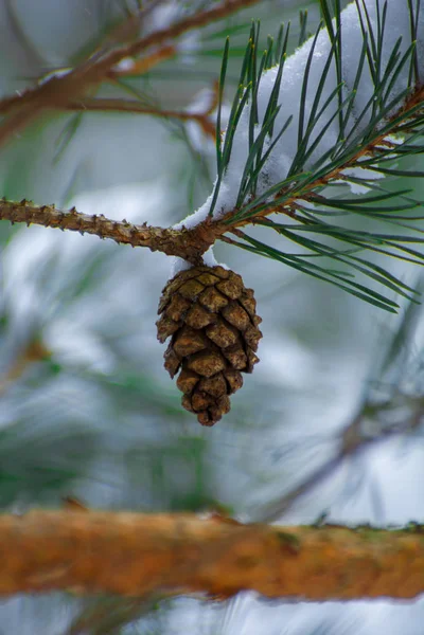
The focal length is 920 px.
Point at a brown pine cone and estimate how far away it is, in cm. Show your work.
Pixel: (209, 338)
Endpoints: (205, 266), (211, 424)
Span in the image = √((211 - 205)² + (424 - 266)²) = 158 px
Real span ≈ 4.7 cm
Distance from the camera = focal length × real span / span in the image = 920 × 4.7 / 158 = 27.4 cm
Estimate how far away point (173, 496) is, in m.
0.359
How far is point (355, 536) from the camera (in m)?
0.244
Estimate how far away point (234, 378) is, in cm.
27.5
